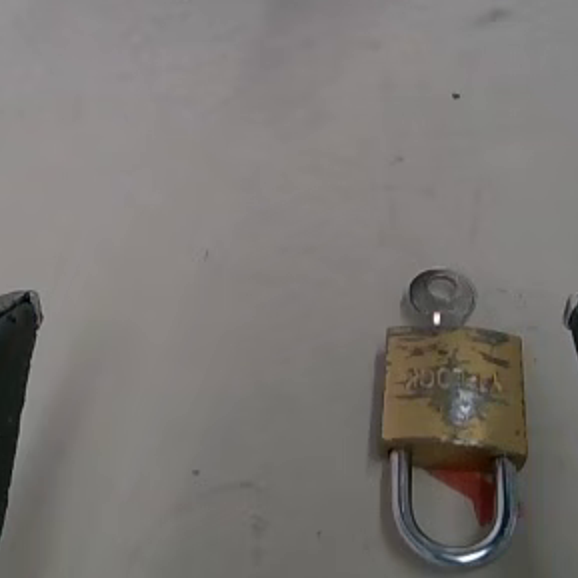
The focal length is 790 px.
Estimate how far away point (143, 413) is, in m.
0.14
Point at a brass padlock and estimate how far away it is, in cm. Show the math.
Location: (455, 379)
Edges: (383, 419), (525, 419)
Span in the image = 525 − 383 = 142 px
Real span ≈ 2.2 cm
Distance = focal length × real span / span in the image = 790 × 2.2 / 142 = 12.2 cm
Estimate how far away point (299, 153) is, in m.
0.17
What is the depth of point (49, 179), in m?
0.17
